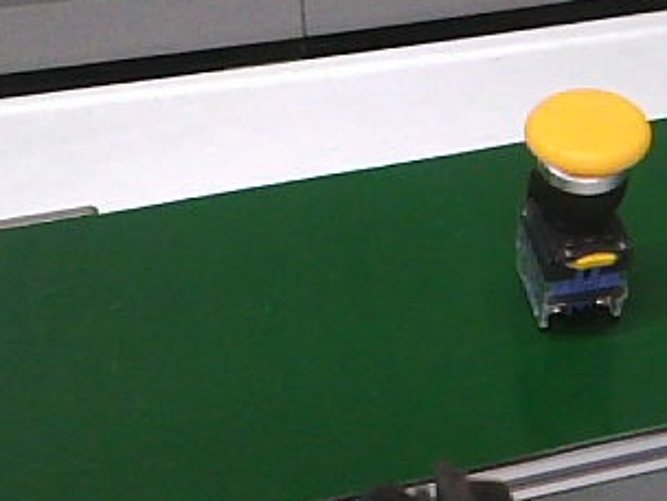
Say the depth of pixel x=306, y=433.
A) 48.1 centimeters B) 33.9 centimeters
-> B)
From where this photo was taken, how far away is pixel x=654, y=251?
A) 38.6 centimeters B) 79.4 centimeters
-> A)
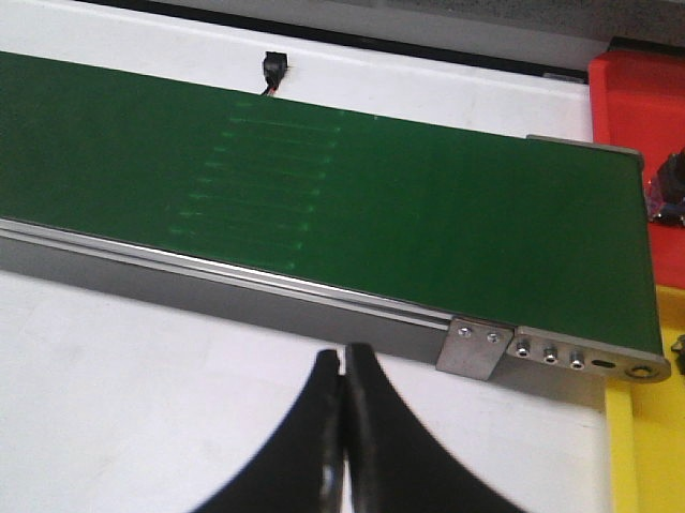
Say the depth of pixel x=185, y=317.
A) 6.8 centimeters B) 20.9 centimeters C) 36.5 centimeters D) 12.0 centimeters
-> C)
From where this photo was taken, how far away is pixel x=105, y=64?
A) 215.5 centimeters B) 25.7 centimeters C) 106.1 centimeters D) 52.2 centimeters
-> D)
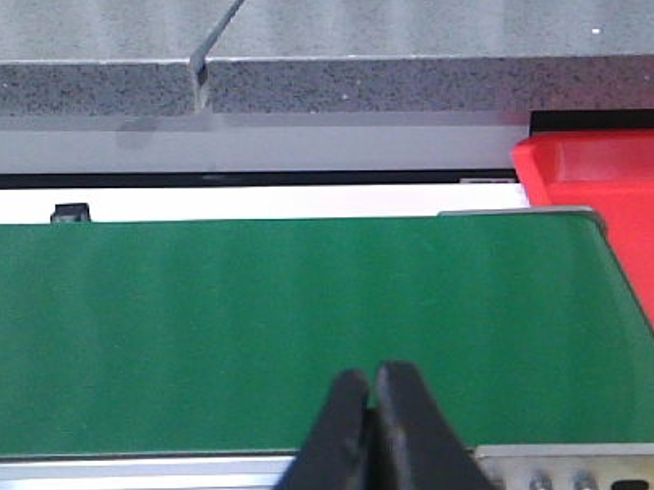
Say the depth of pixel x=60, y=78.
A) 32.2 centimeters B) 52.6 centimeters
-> B)
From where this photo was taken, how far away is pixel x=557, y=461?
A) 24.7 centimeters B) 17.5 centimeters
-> A)
